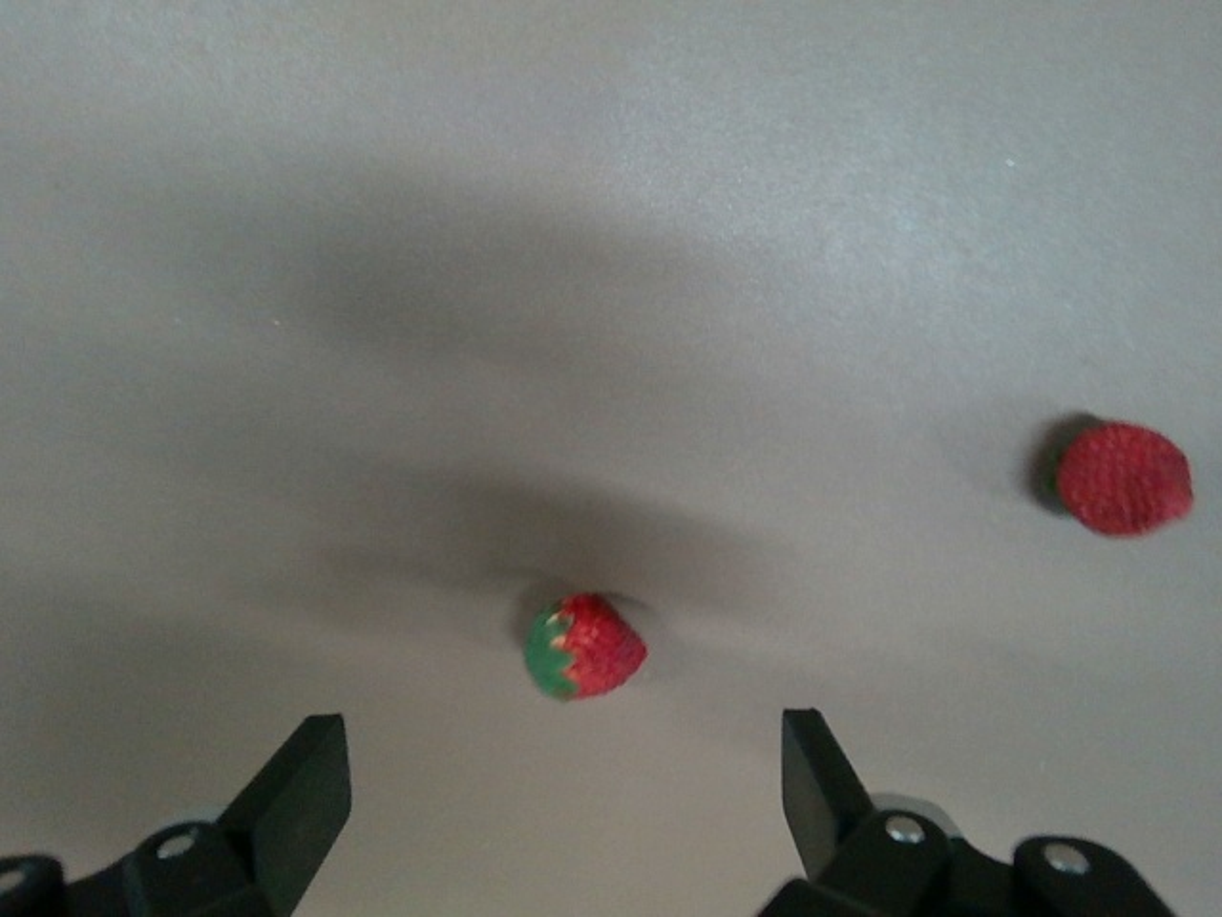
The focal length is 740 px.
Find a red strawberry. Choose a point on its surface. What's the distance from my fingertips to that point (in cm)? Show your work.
Where the fingertips would meet: pixel (567, 730), depth ≈ 16.4 cm
Red strawberry: pixel (1121, 476), depth ≈ 19.1 cm
Forward = object depth - fingertip depth = 19.1 - 16.4 = 2.7 cm
Right of the fingertips ≈ 14.3 cm
Down from the fingertips ≈ -5.6 cm
Straight-line distance = √(forward² + right² + down²) = √(2.7² + 14.3² + (-5.6)²) = 15.6 cm
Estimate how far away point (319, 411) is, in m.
0.22
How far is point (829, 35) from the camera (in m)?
0.18
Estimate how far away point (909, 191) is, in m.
0.19
